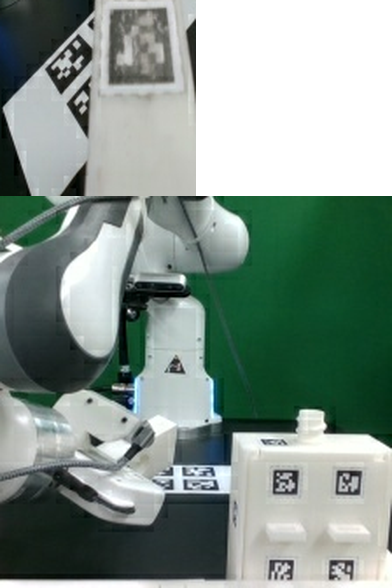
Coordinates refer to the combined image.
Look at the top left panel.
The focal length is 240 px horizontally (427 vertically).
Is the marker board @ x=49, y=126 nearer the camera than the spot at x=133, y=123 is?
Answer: no
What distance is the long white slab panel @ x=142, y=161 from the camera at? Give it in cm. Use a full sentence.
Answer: The long white slab panel @ x=142, y=161 lies at roughly 7.1 centimeters from the camera.
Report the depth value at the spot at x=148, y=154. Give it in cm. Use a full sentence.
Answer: The spot at x=148, y=154 lies at roughly 7.1 centimeters from the camera.
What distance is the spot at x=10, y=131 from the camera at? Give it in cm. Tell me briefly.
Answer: The depth of the spot at x=10, y=131 is 27.2 centimeters.
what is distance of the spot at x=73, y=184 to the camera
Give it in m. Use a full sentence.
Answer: In camera coordinates, the spot at x=73, y=184 has a depth of 0.201 meters.
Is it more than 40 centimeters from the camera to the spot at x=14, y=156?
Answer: no
